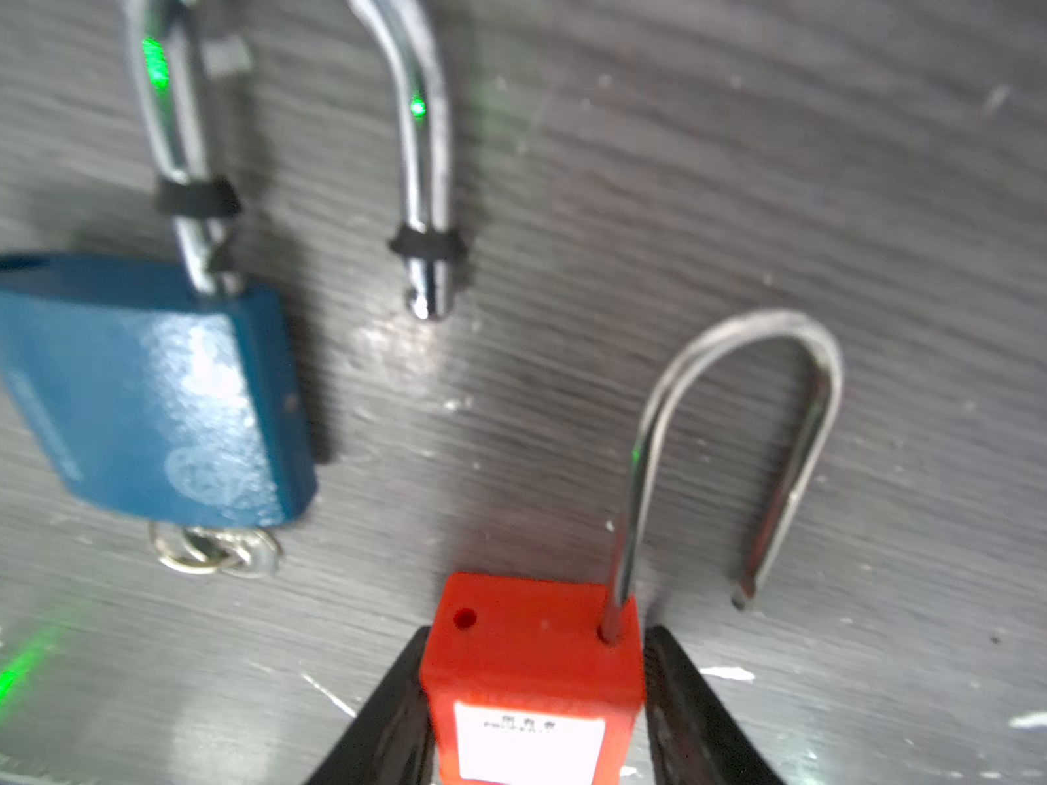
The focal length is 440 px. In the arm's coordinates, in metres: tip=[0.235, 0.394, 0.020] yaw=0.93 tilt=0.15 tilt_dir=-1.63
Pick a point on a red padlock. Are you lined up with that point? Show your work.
Red padlock: at (531, 666)
Where the gripper would land: (542, 647)
Gap right in the image ~ 0.000 m
Gap up in the image ~ 0.016 m (measured in the arm's xy plane; from this camera angle, the point appears below the landing spot)
Image right, in the arm's axes = (cos(yaw), sin(yaw)) = (cos(0.93), sin(0.93)) = (0.598, 0.802)
Image up, in the arm's axes = (-sin(yaw), cos(yaw)) = (-0.802, 0.598)
Move = gap right * image right + gap up * image up = 0.000 * (0.598, 0.802) + 0.016 * (-0.802, 0.598) = (-0.013, 0.010) m
Goal = tip + move = (0.235, 0.394) + (-0.013, 0.010) = (0.222, 0.404) m
Length of the move = sqrt((-0.013)**2 + 0.010**2) = 0.016 m
Lined up (within 0.02 m)? 0.016 < 0.02, so yes
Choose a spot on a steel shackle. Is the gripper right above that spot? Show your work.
Steel shackle: at (758, 325)
Where the gripper would land: (542, 647)
Gap right in the image ~ 0.029 m
Gap up in the image ~ 0.069 m
Image right, in the arm's axes = (cos(yaw), sin(yaw)) = (cos(0.93), sin(0.93)) = (0.598, 0.802)
Image up, in the arm's axes = (-sin(yaw), cos(yaw)) = (-0.802, 0.598)
Move = gap right * image right + gap up * image up = 0.029 * (0.598, 0.802) + 0.069 * (-0.802, 0.598) = (-0.038, 0.065) m
Goal = tip + move = (0.235, 0.394) + (-0.038, 0.065) = (0.197, 0.459) m
Length of the move = sqrt((-0.038)**2 + 0.065**2) = 0.075 m
Lined up (within 0.02 m)? 0.075 >= 0.02, so no
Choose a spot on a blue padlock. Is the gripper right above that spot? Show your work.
Blue padlock: at (143, 364)
Where the gripper would land: (542, 647)
Gap right in the image ~ -0.048 m
Gap up in the image ~ 0.068 m
Image right, in the arm's axes = (cos(yaw), sin(yaw)) = (cos(0.93), sin(0.93)) = (0.598, 0.802)
Image up, in the arm's axes = (-sin(yaw), cos(yaw)) = (-0.802, 0.598)
Move = gap right * image right + gap up * image up = -0.048 * (0.598, 0.802) + 0.068 * (-0.802, 0.598) = (-0.083, 0.002) m
Goal = tip + move = (0.235, 0.394) + (-0.083, 0.002) = (0.152, 0.396) m
Length of the move = sqrt((-0.083)**2 + 0.002**2) = 0.083 m
Lined up (within 0.02 m)? 0.083 >= 0.02, so no
